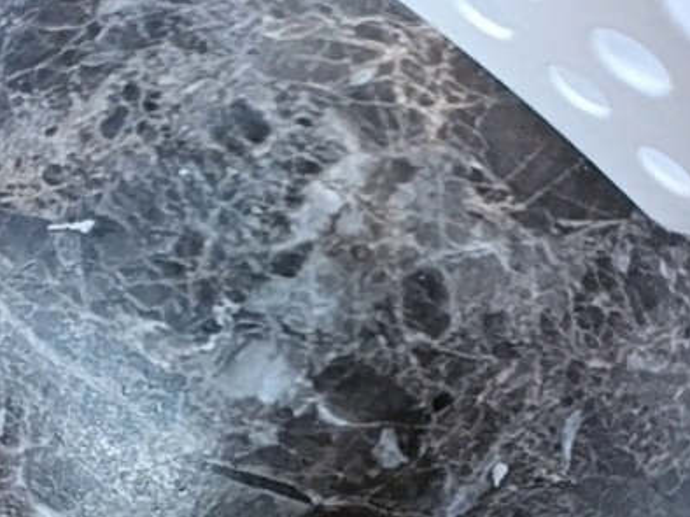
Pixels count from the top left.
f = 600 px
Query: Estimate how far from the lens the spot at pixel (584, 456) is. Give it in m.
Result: Looks like 0.094 meters.
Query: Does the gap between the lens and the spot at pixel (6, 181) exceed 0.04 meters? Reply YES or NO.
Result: YES
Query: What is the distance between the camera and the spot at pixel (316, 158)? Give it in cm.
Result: Roughly 9.1 centimeters.
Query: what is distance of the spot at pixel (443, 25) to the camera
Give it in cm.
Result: It's roughly 8.1 centimeters from the lens.
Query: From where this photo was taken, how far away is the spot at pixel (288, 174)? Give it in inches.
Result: 3.6 inches, roughly.
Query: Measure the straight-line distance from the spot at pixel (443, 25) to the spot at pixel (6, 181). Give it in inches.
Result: 3.0 inches or so.
